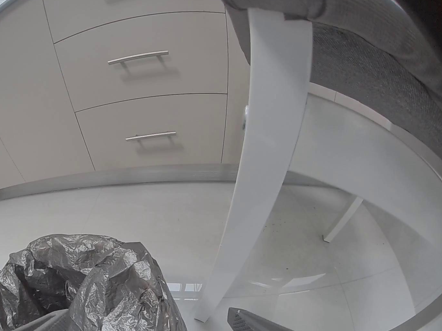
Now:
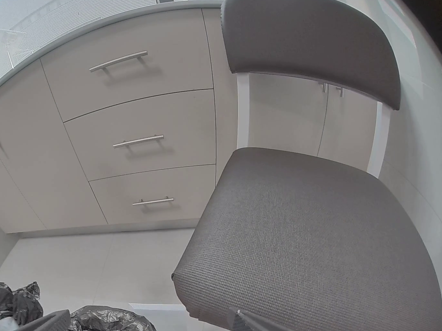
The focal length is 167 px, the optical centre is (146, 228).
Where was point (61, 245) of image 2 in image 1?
[42, 203]
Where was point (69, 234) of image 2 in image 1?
[51, 190]
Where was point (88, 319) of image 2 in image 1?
[47, 250]
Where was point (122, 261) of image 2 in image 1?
[110, 214]
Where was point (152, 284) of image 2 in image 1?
[146, 238]
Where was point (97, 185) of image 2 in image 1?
[85, 117]
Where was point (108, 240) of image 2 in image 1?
[96, 194]
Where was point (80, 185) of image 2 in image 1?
[65, 118]
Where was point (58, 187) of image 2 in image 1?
[40, 124]
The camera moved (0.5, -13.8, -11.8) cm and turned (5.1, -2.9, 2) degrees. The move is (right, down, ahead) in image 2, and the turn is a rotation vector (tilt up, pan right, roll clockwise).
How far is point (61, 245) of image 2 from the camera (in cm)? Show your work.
Same point in image 1: (42, 203)
Lens distortion: too large to triangulate
Depth by eye ≈ 88.1 cm
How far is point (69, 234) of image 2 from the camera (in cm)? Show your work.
Same point in image 1: (51, 190)
Lens distortion: too large to triangulate
Depth by eye ≈ 92.8 cm
